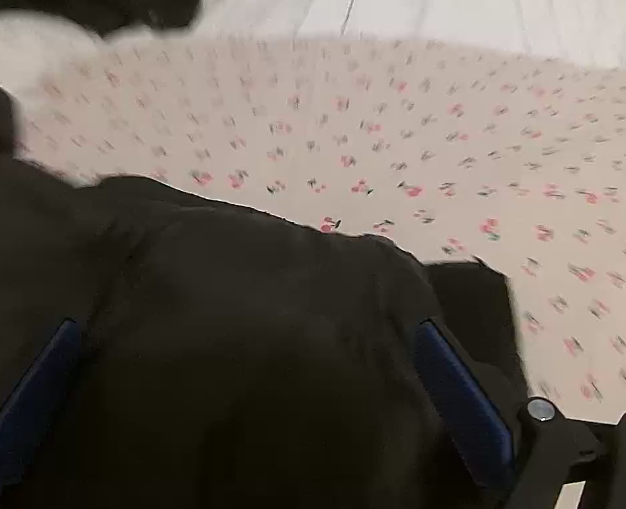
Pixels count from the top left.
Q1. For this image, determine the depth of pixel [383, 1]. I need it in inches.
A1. About 18.4 in.

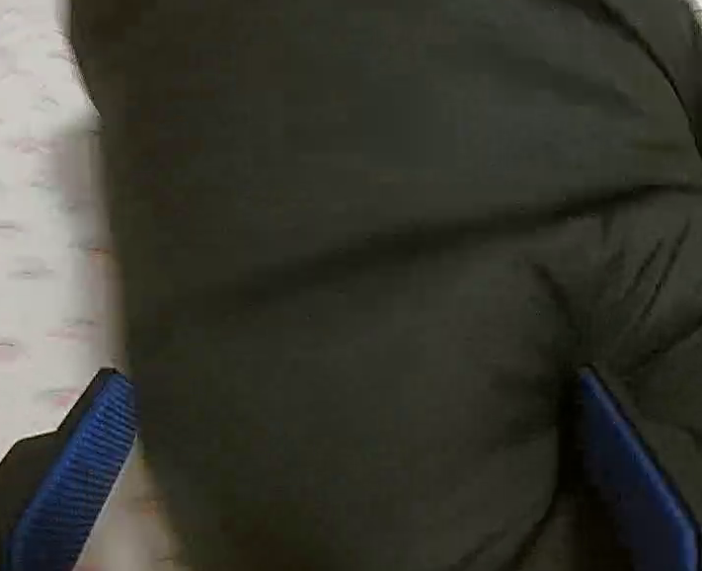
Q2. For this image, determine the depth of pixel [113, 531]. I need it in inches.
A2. About 8.0 in.

